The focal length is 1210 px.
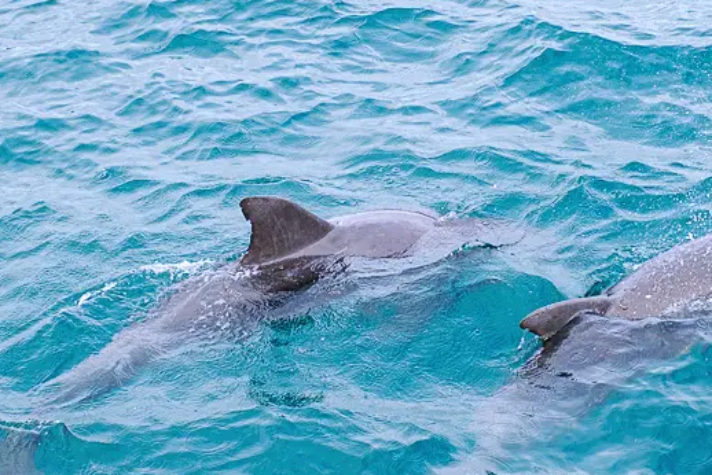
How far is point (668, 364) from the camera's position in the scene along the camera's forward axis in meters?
10.9

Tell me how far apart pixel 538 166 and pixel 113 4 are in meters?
8.11

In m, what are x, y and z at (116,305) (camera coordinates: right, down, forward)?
(-2.43, 0.69, 12.24)

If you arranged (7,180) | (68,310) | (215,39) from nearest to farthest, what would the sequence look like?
(68,310)
(7,180)
(215,39)

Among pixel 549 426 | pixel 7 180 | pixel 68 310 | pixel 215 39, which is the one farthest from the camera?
pixel 215 39

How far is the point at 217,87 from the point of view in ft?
54.6

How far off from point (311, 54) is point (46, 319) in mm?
6673

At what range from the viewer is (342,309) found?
38.8 feet

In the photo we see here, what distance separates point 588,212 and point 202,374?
4.69 metres

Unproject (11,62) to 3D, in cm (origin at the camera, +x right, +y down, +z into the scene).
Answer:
(-495, -252, 1747)

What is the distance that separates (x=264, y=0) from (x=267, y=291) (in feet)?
26.3

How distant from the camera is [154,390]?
36.4 feet

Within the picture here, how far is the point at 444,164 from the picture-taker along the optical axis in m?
14.4

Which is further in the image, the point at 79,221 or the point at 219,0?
the point at 219,0

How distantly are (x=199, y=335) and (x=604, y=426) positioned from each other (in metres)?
3.92

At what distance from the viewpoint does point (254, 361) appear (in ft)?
37.3

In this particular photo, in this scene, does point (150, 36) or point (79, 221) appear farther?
point (150, 36)

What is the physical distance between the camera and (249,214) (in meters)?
11.8

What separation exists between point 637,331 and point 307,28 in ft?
28.2

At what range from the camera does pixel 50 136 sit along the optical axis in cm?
1575

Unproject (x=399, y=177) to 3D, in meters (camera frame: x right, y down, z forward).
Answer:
(0.51, -0.70, 14.25)

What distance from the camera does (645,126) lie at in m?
14.8
